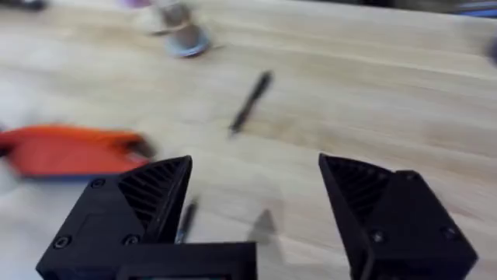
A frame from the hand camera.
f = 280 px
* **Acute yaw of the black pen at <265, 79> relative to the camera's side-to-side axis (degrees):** 60
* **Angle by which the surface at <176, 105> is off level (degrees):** 0
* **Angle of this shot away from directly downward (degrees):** 25
